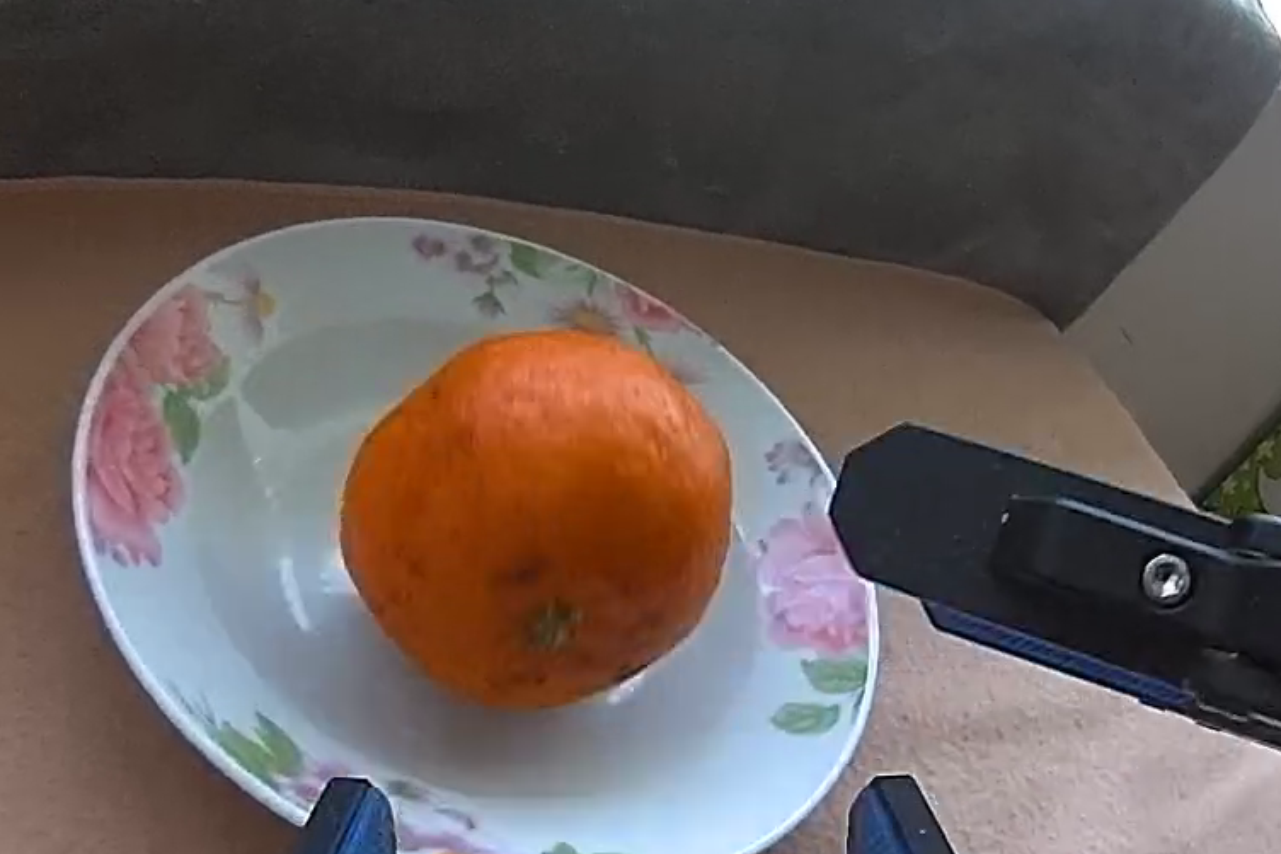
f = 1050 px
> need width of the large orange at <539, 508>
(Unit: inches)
2.6 in.
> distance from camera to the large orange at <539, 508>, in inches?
6.5 in.
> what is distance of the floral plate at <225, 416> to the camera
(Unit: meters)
0.217 m.
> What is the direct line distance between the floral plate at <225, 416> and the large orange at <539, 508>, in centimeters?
9.3 cm.
